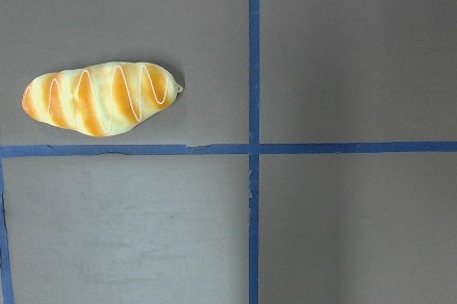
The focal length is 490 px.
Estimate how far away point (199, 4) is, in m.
0.433
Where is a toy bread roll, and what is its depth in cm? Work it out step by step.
Position in the image: (105, 99)
Endpoints: (28, 113), (181, 86)
Apparent span = sqrt((181 - 28)**2 + (113 - 86)**2) = 155 px
Physical span ~ 13.4 cm
Distance from the camera = focal length * physical span / apparent span = 490 * 13.4 / 155 = 42.4 cm
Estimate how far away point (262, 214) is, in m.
0.475
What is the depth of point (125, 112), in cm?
41.5
